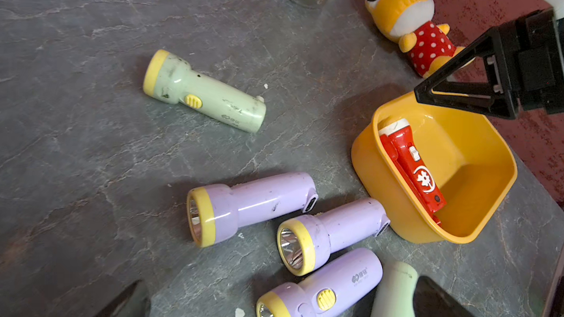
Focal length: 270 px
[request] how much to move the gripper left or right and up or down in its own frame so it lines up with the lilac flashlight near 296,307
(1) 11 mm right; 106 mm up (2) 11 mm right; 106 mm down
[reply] 2
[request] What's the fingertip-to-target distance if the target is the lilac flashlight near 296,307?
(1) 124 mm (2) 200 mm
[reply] 1
